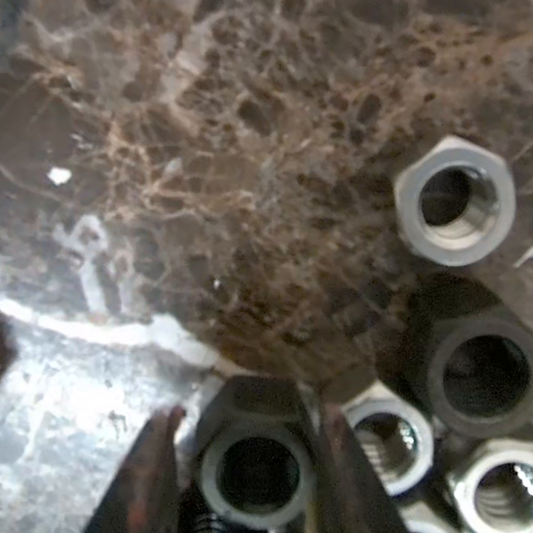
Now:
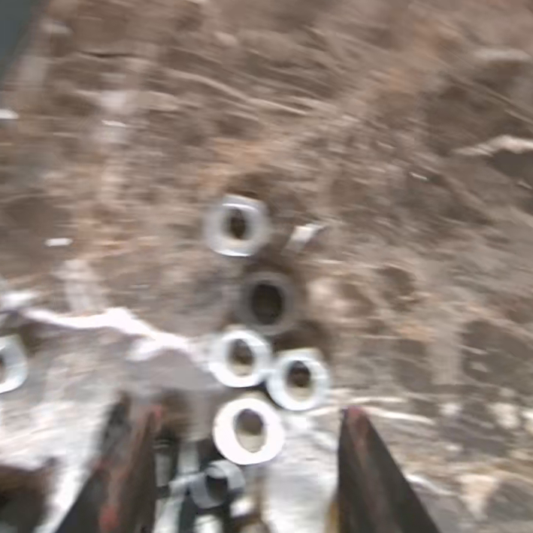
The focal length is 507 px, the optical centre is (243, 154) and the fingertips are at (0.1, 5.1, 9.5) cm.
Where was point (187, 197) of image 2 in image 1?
[334, 125]
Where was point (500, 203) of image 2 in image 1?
out of view
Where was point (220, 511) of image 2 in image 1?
out of view
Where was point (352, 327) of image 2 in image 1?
out of view
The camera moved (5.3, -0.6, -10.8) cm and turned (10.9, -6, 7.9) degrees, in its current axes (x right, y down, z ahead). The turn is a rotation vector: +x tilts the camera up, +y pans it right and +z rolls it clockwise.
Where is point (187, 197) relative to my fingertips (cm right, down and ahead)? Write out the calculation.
Match in image 1: (334, 125)
Lens distortion: small
Corrected for the turn = (334, 125) rotated by (-10.9, 6, -7.9) degrees = (392, 206)
Disparity in x = 392 - 187 = 205 px
Pixels from centre = 392 - 243 = 149 px
Depth = (focal length * move right - pixels from centre * move ahead) / disparity = (507 * 5.3 - 149 * (-10.8)) / 205 = (2687.1 - (-1609.2)) / 205 = 4296.3 / 205 = 21.0 cm
Right of the camera ≈ -2.3 cm
Down from the camera ≈ 1.6 cm
From the fingertips = (right, down, depth) - fingertips = (-2.3, 1.6, 21.0) - (0.1, 5.1, 9.5) = (-2.4, -3.5, 11.5) cm
Between the fingers? no
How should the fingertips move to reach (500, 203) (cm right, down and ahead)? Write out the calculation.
Match in image 1: out of view, so can't triangulate
Depth ≈ 19.3 cm
Right of the camera ≈ 9.8 cm
Down from the camera ≈ 1.7 cm
From the fingertips = (right, down, depth) - fingertips = (9.8, 1.7, 19.3) - (0.1, 5.1, 9.5) = (9.7, -3.4, 9.8) cm
Between the fingers? no
